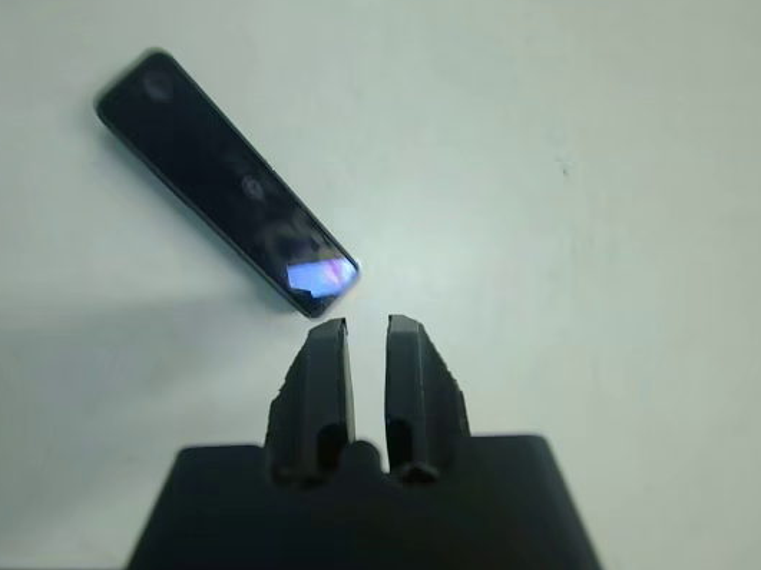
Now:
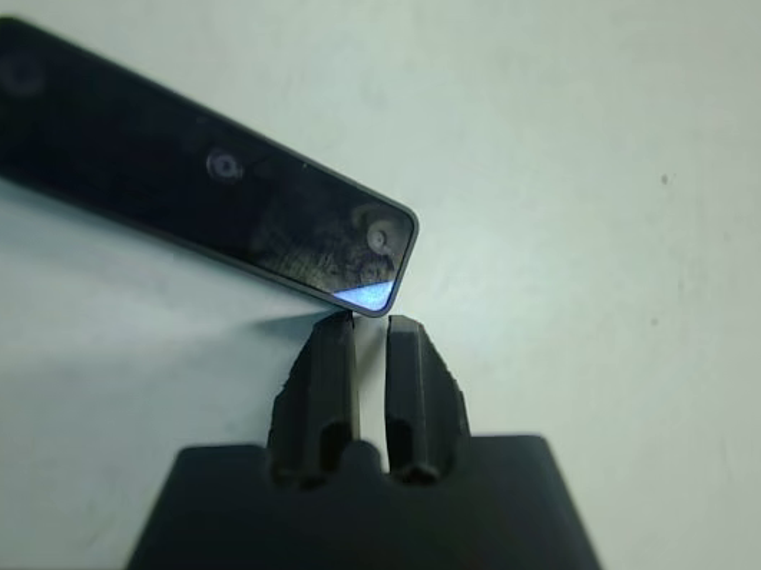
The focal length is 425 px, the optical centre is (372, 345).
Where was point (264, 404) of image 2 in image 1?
[273, 311]
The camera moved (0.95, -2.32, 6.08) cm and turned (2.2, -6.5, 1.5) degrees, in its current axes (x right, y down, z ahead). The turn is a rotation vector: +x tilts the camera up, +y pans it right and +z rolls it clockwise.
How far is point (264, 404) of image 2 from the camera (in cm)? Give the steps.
In image 1: (273, 311)
Lens distortion: small
Corrected for the turn = (273, 311) rotated by (-2.2, 6.5, -1.5) degrees = (322, 330)
Disparity in y = 330 − 404 = -74 px
Pixels from centre = 330 − 345 = -15 px
Depth = (focal length × move down − pixels from centre × move ahead) ÷ disparity = (425 × (-2.32) − (-15) × 6.08) ÷ (-74) = (-986 − (-91.2)) ÷ (-74) = -894.8 ÷ (-74) = 12.1 cm
